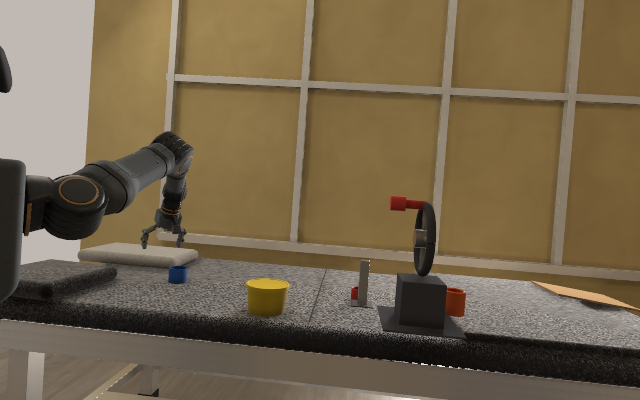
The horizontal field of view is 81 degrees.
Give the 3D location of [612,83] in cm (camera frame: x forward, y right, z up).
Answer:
(308.0, 240.4, 95.7)

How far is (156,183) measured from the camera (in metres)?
3.415

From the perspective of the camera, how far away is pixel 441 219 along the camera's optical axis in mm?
3208

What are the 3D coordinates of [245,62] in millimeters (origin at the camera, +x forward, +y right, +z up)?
(3331, -662, 1222)

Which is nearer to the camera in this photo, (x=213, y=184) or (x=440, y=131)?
(x=440, y=131)

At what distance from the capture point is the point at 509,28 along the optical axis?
10.305ft

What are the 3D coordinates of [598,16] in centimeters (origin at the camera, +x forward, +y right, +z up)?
(308.1, 229.0, 150.9)

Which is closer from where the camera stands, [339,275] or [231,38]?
[339,275]

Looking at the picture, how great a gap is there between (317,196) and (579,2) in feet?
8.706

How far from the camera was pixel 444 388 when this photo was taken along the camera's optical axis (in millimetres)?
915

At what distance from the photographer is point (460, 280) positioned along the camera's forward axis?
1.584 meters

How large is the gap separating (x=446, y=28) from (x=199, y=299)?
305.6 cm

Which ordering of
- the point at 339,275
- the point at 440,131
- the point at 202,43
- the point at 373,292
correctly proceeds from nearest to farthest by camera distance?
the point at 373,292 → the point at 339,275 → the point at 440,131 → the point at 202,43

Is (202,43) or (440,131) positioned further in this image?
(202,43)

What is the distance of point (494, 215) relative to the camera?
10.406ft

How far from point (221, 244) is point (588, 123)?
3249mm

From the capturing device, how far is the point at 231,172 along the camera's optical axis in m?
3.355

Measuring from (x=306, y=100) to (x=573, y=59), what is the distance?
2.203 meters

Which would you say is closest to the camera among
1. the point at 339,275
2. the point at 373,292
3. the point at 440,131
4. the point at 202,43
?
the point at 373,292

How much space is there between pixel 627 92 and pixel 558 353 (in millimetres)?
3144

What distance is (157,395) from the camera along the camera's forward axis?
1.824 meters

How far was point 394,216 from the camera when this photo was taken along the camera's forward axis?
3.241 m

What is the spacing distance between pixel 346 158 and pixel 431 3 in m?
1.497
